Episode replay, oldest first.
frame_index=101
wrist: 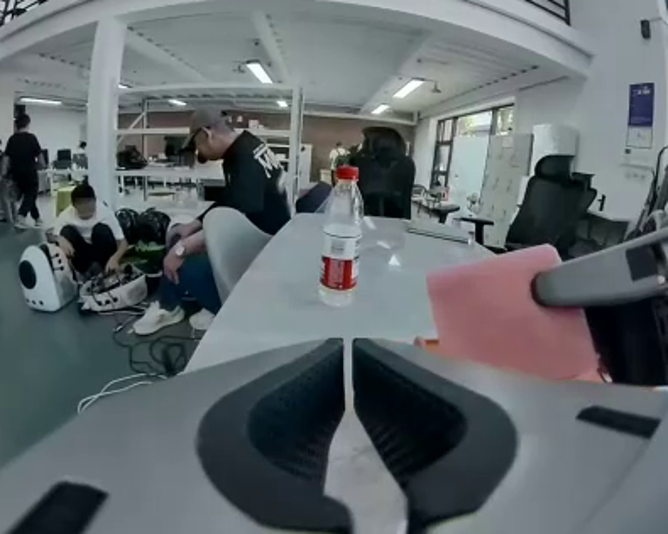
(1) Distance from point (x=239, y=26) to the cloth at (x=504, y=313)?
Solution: Around 3.79 metres
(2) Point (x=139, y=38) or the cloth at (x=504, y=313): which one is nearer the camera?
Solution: The cloth at (x=504, y=313)
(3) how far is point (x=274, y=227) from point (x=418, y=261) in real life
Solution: Around 0.64 metres
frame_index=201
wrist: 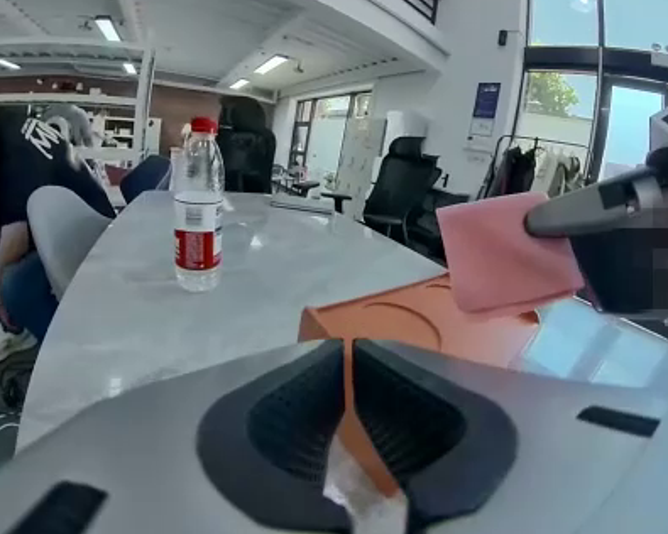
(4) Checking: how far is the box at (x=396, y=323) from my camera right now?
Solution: Around 0.23 metres
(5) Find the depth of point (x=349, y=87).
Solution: Around 3.82 metres
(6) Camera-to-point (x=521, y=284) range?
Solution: Around 0.17 metres
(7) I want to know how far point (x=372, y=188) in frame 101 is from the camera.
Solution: Around 1.37 metres
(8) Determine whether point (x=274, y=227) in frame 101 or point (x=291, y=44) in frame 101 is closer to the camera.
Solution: Point (x=274, y=227) in frame 101
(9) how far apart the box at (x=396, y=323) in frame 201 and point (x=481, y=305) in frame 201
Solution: Around 0.08 metres
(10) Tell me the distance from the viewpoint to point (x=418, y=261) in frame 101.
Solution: Around 0.63 metres
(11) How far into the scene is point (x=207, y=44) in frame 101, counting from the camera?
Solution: Around 2.57 metres
